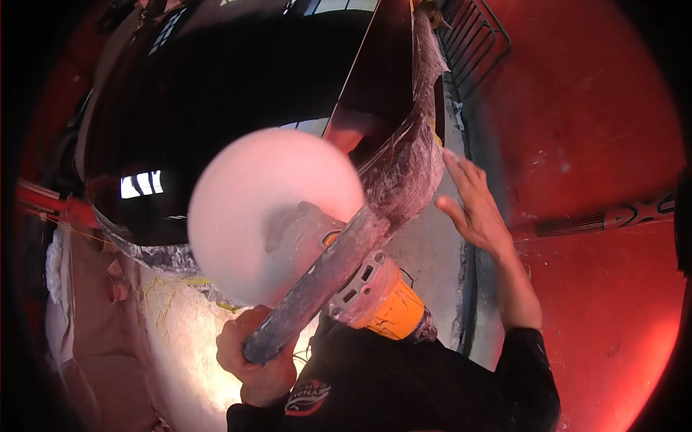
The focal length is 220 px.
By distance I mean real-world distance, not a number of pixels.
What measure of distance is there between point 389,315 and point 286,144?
23.2 cm

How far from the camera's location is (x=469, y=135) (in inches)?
78.89

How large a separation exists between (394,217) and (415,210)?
3.48 inches

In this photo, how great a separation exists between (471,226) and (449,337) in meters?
1.51

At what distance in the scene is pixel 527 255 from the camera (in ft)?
3.73

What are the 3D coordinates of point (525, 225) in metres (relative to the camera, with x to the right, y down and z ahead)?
(1.067, 0.007, 1.150)

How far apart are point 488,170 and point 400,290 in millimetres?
1896

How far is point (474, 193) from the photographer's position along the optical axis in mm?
292

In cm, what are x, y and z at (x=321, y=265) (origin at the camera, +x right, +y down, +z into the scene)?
(-2.3, 2.4, 12.7)

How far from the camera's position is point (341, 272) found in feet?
0.42

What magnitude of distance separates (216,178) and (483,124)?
2.17 metres

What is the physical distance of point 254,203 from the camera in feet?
0.76

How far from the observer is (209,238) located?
0.717 feet

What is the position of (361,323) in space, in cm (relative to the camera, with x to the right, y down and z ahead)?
(0.2, 10.1, 21.1)

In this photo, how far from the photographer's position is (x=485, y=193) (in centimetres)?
29.9

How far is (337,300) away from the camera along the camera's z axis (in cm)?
19.7

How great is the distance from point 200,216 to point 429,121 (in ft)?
1.69

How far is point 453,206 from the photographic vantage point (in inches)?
11.83
